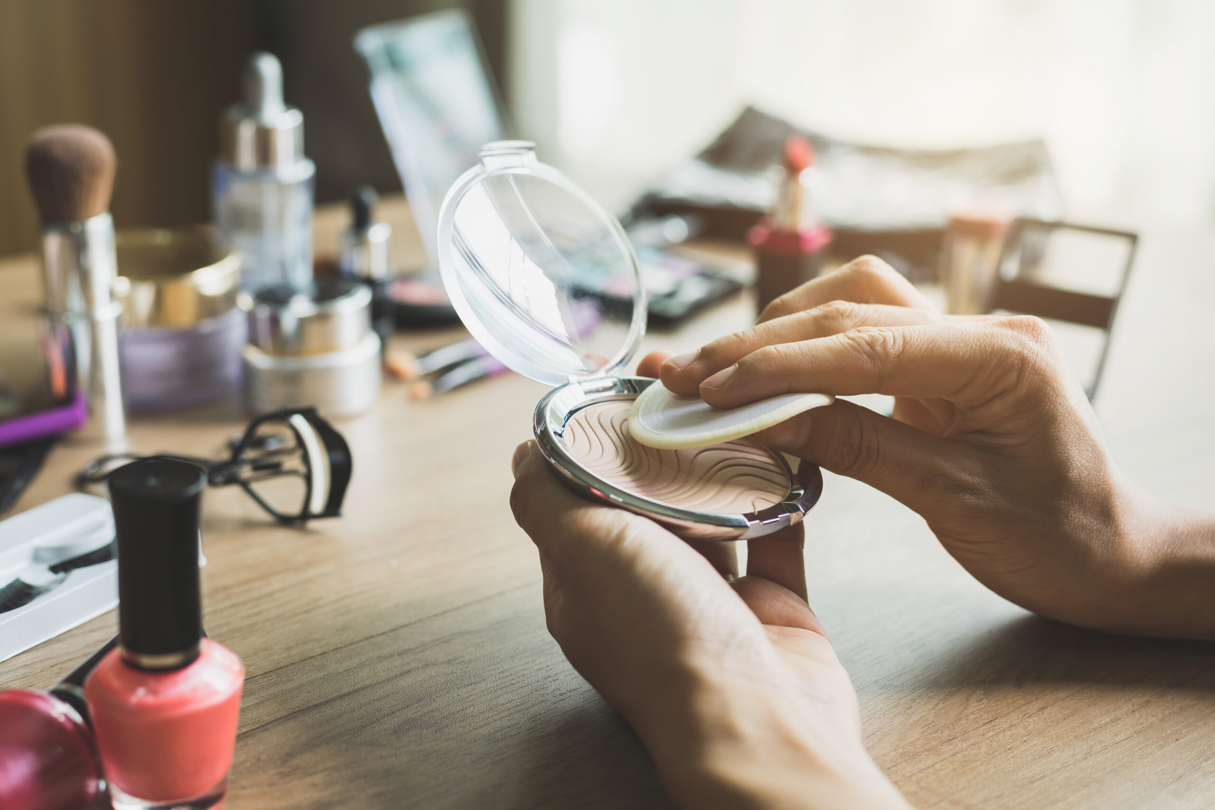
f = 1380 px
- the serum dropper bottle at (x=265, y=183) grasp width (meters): 0.039
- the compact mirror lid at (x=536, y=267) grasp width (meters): 0.075
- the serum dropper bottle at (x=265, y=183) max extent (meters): 0.091
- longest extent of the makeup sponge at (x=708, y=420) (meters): 0.052
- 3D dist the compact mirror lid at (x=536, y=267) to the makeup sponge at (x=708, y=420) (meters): 0.094
